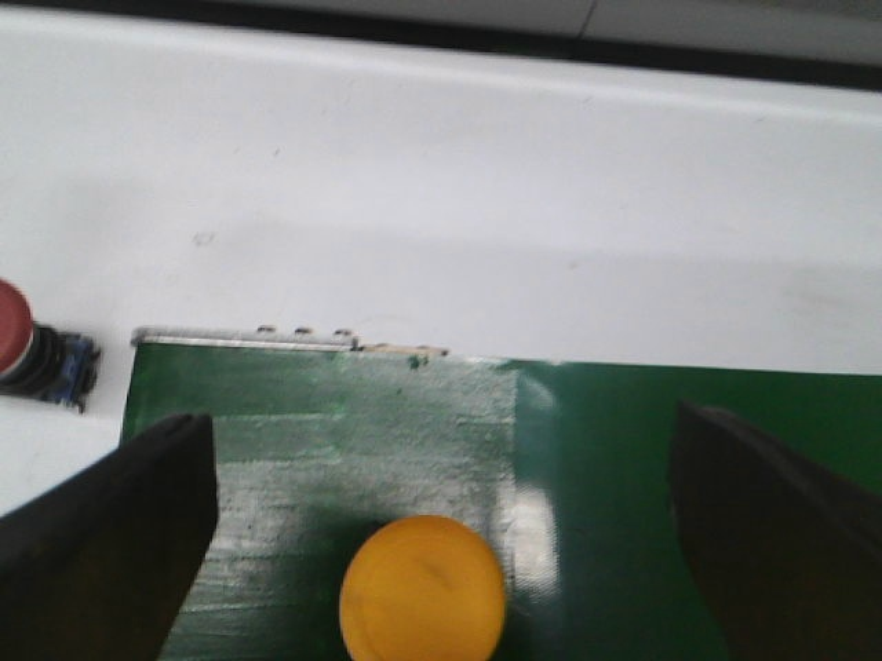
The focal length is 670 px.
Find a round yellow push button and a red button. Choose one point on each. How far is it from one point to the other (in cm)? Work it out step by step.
Round yellow push button: pixel (423, 584), depth ≈ 17.1 cm
Red button: pixel (17, 322), depth ≈ 23.2 cm
Difference across the image ≈ 15.4 cm
Depth difference = 23.2 - 17.1 = 6.1 cm
Straight-line distance = sqrt(difference across the image^2 + depth difference^2) = sqrt(15.4^2 + 6.1^2) = 16.6 cm
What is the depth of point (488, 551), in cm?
18.4
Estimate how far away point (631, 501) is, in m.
0.237
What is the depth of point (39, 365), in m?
0.257
